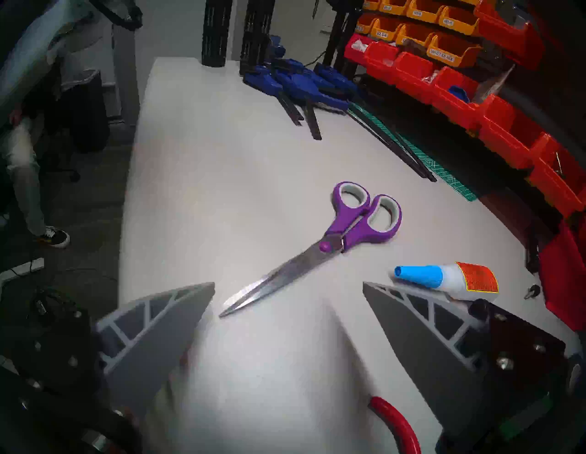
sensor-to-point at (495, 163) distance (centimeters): 46.3
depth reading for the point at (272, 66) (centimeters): 46.7
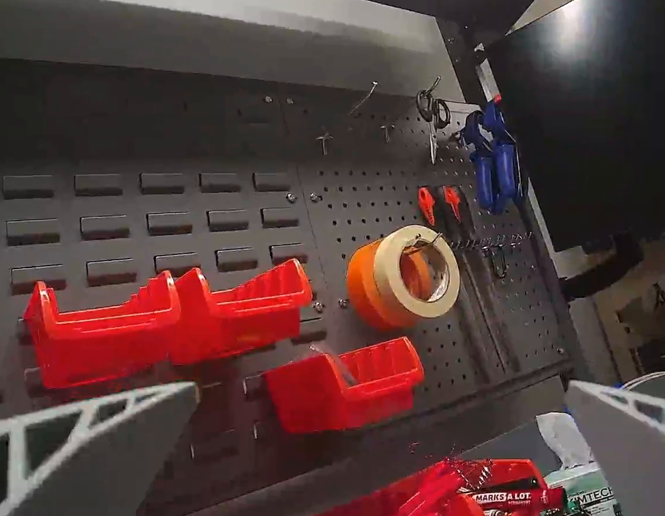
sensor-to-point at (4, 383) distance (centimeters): 53.0
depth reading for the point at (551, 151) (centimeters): 83.0
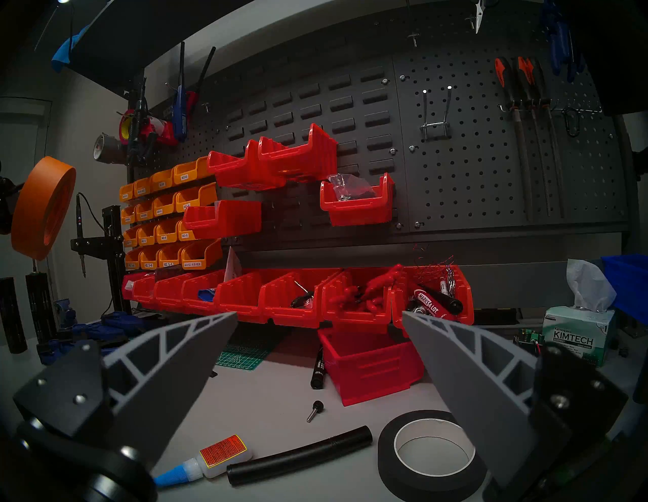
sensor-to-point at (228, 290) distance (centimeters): 47.5
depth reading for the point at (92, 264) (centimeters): 124.7
